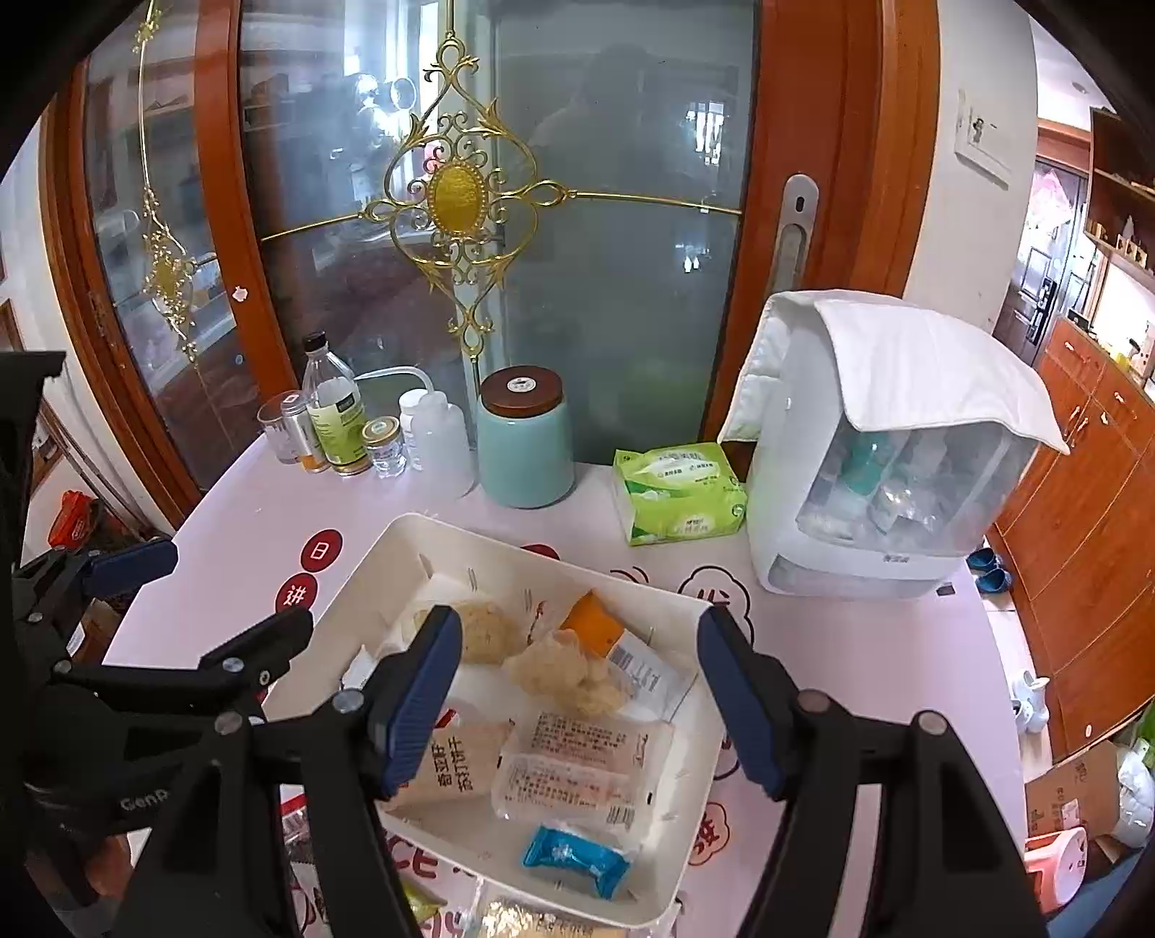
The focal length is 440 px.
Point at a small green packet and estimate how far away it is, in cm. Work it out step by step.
Pixel: (676, 493)
Endpoints: (676, 446), (684, 540)
Size in the image = √((684 - 676)² + (540 - 446)²) = 94 px
Real size ≈ 10.0 cm
Distance = focal length × real size / size in the image = 440 × 10.0 / 94 = 46.8 cm
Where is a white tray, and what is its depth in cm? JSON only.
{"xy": [423, 558], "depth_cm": 41.9}
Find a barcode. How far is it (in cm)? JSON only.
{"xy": [619, 815], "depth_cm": 25.1}
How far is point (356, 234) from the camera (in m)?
0.407
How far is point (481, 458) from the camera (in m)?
0.490
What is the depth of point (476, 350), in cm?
50.8
